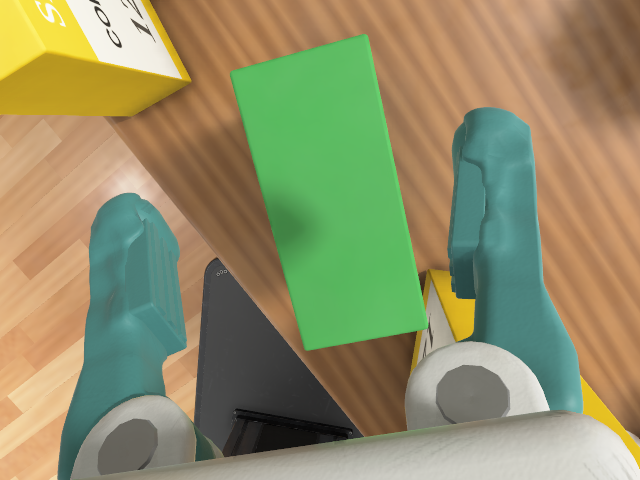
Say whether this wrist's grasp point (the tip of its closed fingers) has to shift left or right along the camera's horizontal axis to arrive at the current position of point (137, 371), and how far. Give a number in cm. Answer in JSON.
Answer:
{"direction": "left", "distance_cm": 2.9}

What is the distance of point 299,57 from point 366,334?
105 millimetres

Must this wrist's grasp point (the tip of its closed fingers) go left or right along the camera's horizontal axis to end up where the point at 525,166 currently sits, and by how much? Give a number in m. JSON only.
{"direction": "right", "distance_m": 0.044}

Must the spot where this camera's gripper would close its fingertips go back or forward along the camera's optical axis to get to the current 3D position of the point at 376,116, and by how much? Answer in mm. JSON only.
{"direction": "forward", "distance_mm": 45}

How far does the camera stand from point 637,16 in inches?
11.17

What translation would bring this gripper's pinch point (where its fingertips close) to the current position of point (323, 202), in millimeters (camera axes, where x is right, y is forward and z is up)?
(5, 55, 0)

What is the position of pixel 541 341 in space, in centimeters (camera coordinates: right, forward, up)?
(3.2, 6.9, -1.4)

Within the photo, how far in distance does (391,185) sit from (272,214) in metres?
0.045

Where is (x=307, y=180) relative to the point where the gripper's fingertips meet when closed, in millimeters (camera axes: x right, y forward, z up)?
(-1, 53, 8)

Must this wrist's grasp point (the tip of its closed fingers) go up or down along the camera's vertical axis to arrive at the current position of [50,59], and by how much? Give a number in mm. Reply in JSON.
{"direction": "up", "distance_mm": 55}

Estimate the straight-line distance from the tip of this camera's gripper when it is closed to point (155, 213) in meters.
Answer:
0.037

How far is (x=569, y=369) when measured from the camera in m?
0.065

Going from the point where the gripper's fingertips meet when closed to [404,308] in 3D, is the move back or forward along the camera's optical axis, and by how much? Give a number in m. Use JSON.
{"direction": "forward", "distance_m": 0.061}

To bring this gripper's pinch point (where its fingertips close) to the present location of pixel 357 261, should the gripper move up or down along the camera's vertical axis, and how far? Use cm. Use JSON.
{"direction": "down", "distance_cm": 2.2}

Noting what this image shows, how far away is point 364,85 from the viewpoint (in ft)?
0.543

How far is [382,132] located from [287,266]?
6.1 cm

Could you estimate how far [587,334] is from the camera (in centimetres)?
33.3

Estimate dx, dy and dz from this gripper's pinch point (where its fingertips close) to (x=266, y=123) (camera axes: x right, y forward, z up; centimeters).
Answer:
(-1.5, 5.0, 2.8)

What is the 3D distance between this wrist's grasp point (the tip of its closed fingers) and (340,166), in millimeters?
54

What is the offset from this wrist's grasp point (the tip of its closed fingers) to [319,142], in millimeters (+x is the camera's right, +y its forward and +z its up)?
(4, 50, 21)
